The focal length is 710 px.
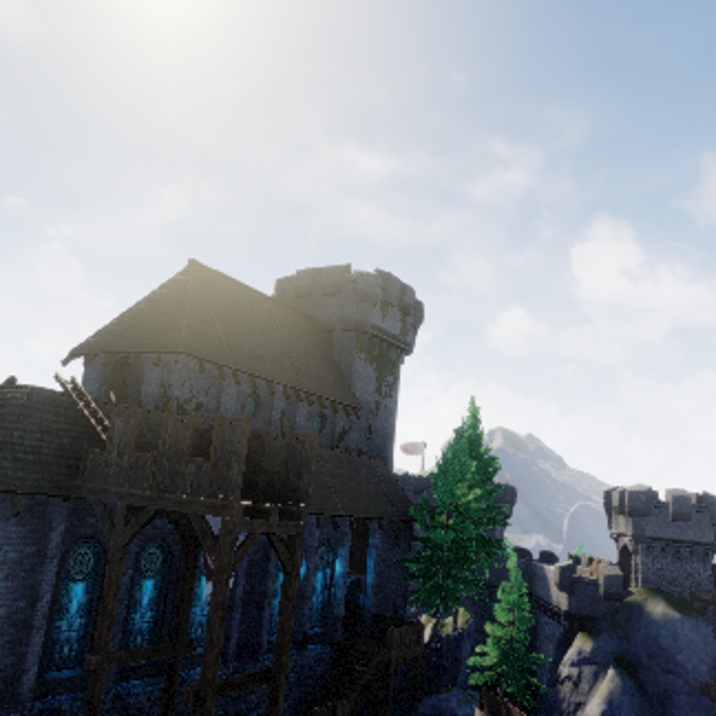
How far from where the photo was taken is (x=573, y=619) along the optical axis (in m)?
53.6

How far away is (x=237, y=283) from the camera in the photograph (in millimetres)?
37820

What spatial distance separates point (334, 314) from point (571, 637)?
2981cm

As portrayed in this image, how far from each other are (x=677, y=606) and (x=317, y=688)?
2907 cm

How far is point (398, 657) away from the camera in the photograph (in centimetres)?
3338

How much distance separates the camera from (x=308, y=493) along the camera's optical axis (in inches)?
803

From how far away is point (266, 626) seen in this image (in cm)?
2955

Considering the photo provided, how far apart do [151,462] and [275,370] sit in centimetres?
1661

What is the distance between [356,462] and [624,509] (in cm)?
2591

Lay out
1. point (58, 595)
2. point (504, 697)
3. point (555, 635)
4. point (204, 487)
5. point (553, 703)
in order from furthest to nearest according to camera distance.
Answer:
point (555, 635) → point (504, 697) → point (553, 703) → point (58, 595) → point (204, 487)

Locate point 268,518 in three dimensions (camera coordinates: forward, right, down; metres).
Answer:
(18.91, -2.43, 4.24)

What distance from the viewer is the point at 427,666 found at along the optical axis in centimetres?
4101

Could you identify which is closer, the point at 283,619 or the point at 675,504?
the point at 283,619

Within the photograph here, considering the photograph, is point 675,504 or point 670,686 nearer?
point 670,686

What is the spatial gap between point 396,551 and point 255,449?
69.2ft

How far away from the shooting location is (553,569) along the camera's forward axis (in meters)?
58.1

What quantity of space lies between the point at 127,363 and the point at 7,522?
501 inches

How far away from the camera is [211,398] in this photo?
3177 cm

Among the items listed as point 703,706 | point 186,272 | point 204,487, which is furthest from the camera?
point 703,706

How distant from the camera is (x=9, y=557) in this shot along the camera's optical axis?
20083 millimetres

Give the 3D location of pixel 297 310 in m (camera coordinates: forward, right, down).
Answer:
(42.62, -3.79, -2.87)

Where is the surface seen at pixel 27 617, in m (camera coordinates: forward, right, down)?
(20.48, -9.61, 7.51)

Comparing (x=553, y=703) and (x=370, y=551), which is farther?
(x=553, y=703)
